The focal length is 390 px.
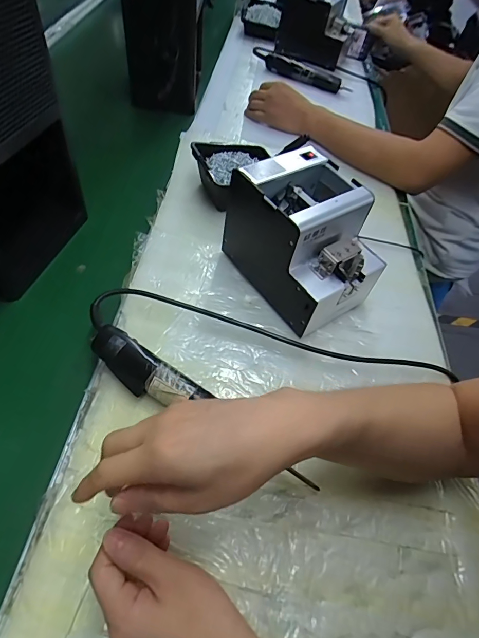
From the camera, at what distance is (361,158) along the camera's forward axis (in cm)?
79.4

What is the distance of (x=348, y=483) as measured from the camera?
39.4 centimetres

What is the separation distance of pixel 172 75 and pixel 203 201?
30.0 centimetres

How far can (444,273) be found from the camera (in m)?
0.95

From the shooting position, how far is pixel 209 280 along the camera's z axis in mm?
538

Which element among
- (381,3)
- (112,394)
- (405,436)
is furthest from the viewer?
(381,3)

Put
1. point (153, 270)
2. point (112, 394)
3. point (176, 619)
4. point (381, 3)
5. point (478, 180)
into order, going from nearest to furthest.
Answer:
1. point (176, 619)
2. point (112, 394)
3. point (153, 270)
4. point (478, 180)
5. point (381, 3)

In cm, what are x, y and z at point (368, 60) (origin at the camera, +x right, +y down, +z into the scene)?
(37.8, -75.8, 113.5)

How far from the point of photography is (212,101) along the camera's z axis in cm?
83.9

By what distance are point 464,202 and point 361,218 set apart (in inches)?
19.41

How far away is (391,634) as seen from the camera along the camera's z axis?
32.7cm

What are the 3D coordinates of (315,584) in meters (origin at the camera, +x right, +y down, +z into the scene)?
(0.068, 0.236, 0.343)

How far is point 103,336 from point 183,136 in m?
0.50

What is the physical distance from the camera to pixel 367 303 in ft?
1.79

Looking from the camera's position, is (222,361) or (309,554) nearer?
(309,554)

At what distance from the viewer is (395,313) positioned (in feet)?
1.80

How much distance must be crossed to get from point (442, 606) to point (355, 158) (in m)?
0.74

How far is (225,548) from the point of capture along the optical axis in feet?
1.15

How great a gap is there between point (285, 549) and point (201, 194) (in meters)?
0.53

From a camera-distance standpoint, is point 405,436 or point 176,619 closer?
point 176,619

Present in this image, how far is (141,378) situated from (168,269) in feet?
0.60

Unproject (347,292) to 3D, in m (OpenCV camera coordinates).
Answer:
(0.132, -0.032, 0.474)

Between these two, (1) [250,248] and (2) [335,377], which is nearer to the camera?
(2) [335,377]
